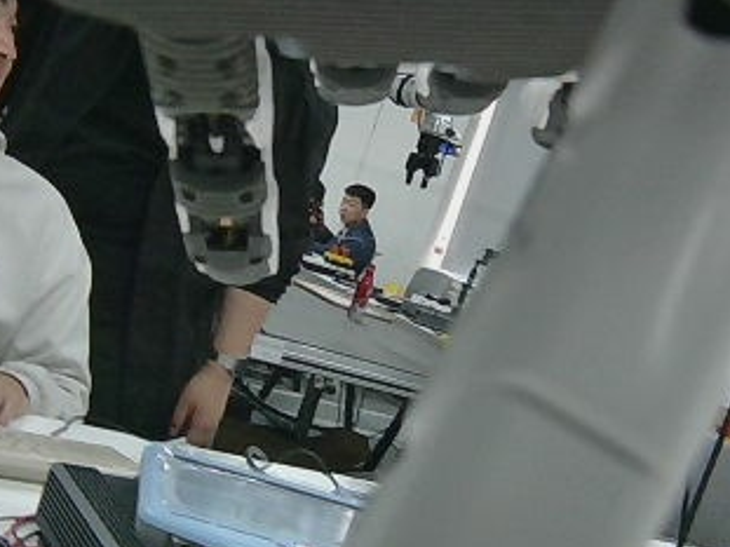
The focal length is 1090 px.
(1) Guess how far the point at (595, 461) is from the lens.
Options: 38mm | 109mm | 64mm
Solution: 64mm
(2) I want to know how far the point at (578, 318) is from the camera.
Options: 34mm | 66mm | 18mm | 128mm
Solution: 66mm
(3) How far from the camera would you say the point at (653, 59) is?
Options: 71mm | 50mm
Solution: 71mm
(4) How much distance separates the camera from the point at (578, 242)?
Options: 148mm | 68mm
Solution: 68mm
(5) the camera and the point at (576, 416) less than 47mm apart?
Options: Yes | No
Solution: No
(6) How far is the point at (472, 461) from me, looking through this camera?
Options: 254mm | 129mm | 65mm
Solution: 65mm
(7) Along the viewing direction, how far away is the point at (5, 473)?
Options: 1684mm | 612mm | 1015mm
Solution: 1015mm
